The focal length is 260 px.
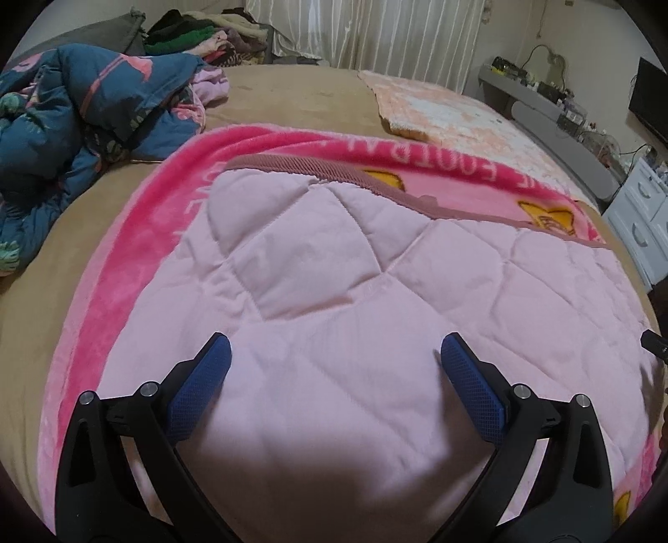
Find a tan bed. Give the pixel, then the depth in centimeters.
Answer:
[292, 92], 66.6 centimeters

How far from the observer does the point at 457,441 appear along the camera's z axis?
8.2 cm

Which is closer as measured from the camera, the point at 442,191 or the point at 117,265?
the point at 117,265

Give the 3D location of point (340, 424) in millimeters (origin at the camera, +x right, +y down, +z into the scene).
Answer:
(3, 64, 89)

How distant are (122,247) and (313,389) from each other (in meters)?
0.288

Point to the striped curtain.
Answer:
(375,33)

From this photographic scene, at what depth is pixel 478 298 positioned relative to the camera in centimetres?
13.4

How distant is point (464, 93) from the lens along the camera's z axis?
6.306 ft

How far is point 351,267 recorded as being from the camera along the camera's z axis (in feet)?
0.459

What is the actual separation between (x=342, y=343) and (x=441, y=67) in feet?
8.878

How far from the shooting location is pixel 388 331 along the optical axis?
0.397ft

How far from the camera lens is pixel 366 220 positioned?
0.498ft

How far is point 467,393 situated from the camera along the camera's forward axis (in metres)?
0.080

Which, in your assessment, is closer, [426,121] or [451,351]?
[451,351]

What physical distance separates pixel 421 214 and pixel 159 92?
1.789ft

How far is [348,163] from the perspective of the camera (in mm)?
352

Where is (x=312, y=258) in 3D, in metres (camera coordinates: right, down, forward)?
(-0.011, -0.004, 0.138)

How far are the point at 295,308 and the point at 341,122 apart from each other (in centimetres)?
51.5

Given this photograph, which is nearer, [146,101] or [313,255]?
[313,255]
